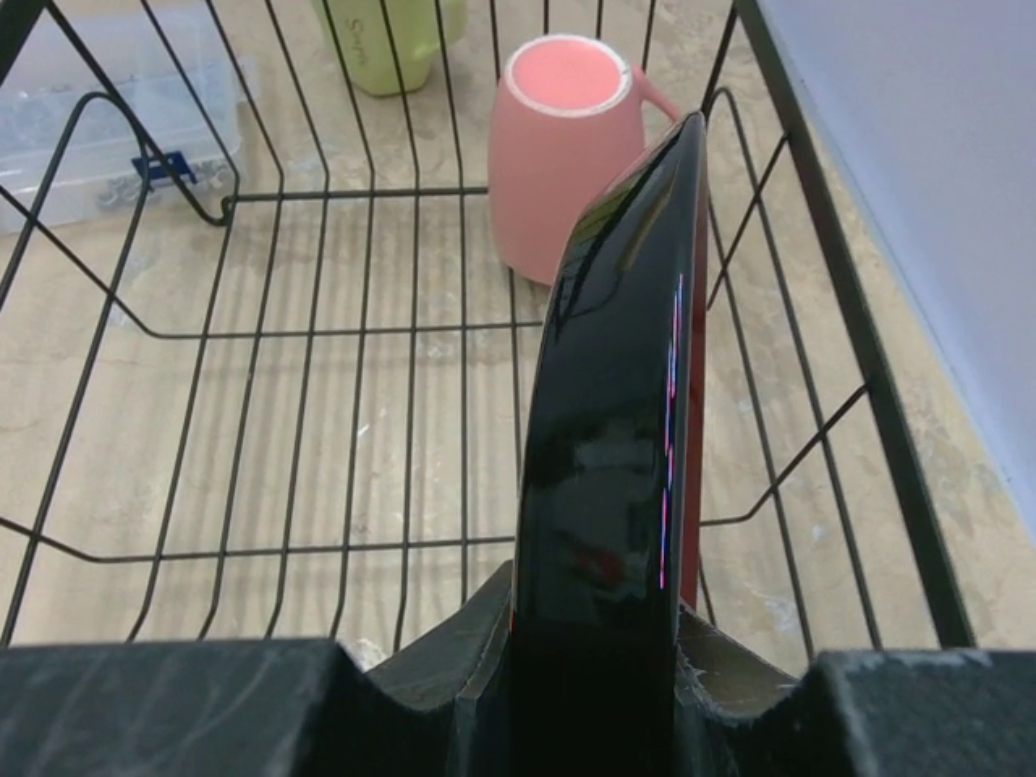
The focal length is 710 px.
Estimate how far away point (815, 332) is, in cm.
41.3
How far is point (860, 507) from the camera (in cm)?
36.1
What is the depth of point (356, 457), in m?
0.355
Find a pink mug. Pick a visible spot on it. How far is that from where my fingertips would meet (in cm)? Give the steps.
Where the fingertips would meet: pixel (580, 571), depth ≈ 14.6 cm
Pink mug: pixel (567, 133), depth ≈ 30.4 cm
Forward = object depth − fingertip depth = 30.4 − 14.6 = 15.8 cm
Right of the fingertips ≈ -0.8 cm
Down from the fingertips ≈ -15.1 cm
Total distance = √(forward² + right² + down²) = √(15.8² + (-0.8)² + (-15.1)²) = 21.9 cm
